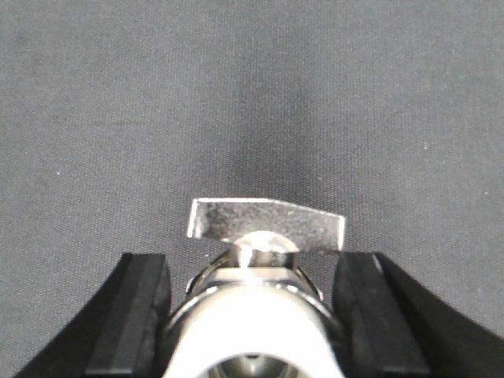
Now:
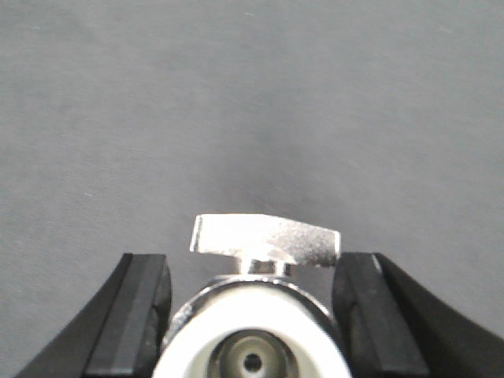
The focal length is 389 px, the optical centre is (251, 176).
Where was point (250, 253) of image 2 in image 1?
moved
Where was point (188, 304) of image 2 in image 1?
on the gripper
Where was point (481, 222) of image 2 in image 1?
out of view
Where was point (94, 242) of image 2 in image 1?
[57, 238]
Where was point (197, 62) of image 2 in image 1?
out of view
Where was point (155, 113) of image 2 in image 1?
[133, 52]
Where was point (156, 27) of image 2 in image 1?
out of view
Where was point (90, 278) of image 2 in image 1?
[54, 286]
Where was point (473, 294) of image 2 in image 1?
out of view
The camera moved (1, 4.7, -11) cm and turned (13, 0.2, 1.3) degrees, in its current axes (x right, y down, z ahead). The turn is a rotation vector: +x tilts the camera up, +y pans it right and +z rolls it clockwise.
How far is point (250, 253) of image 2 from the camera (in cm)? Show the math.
In image 1: it moved, so can't triangulate
Estimated depth ≈ 12.1 cm
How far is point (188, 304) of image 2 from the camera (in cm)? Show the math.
In image 1: it moves with the camera, so can't triangulate
Estimated depth ≈ 9.9 cm
